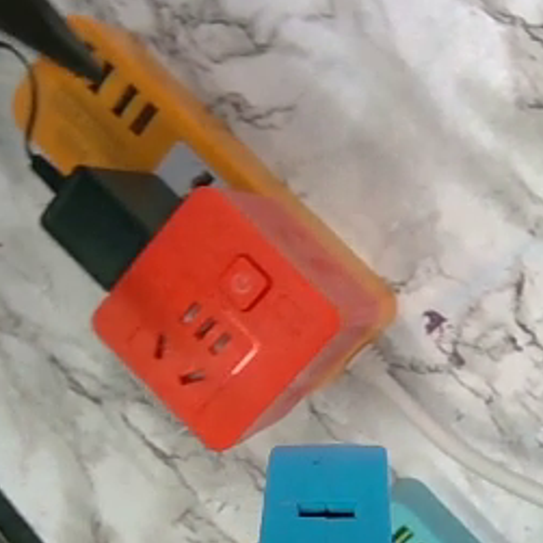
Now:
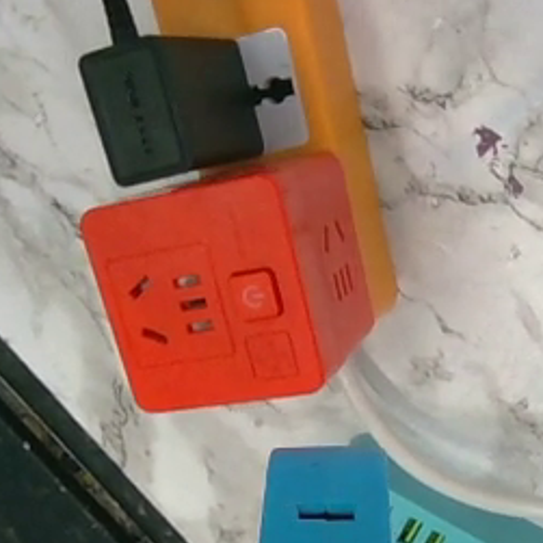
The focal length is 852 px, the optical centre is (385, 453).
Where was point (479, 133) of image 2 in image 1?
[428, 315]
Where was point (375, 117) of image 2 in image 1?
hidden
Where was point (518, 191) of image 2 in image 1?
[460, 364]
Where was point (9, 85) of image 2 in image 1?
[21, 258]
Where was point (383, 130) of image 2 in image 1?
hidden
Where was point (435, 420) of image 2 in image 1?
out of view
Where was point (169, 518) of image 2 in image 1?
out of view
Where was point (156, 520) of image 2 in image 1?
out of view
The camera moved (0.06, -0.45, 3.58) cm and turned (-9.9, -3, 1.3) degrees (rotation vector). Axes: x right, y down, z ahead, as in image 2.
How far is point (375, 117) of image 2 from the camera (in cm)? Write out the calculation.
Same point in image 1: hidden, so can't triangulate
Depth ~ 28.4 cm
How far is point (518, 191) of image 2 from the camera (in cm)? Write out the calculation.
Same point in image 1: (460, 364)
Lens distortion: small
With the camera's turn undone = (460, 364) rotated by (9.9, 3, -1.3) degrees = (505, 208)
Parallax in y = 208 - 191 = 17 px
Pixels from centre = 208 - 453 = -245 px
Depth = (focal length * move down - pixels from centre * move ahead) / parallax = (852 * (-0.45) - (-245) * 3.58) / 17 = (-383.4 - (-877.1)) / 17 = 493.7 / 17 = 29.0 cm
